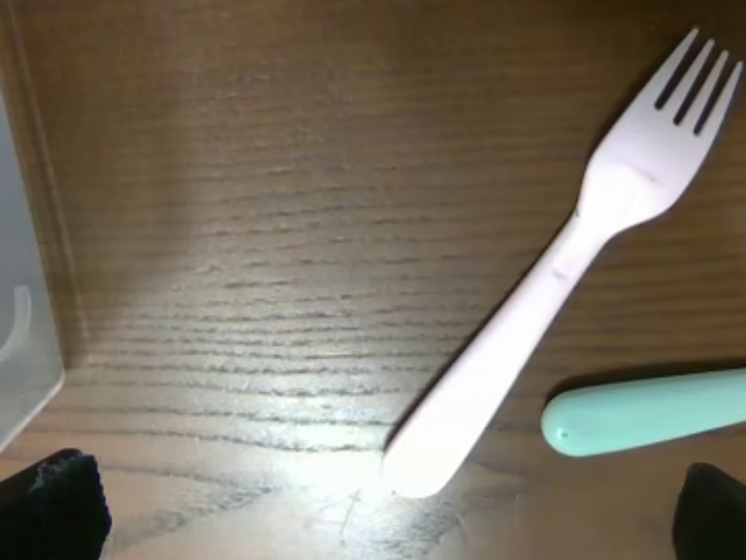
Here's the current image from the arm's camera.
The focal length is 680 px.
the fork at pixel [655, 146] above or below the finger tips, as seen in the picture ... above
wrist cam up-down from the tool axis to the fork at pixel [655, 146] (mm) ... up by 27
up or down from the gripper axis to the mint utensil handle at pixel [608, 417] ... down
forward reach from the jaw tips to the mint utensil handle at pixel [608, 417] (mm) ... 96
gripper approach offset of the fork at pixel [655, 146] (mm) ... 102
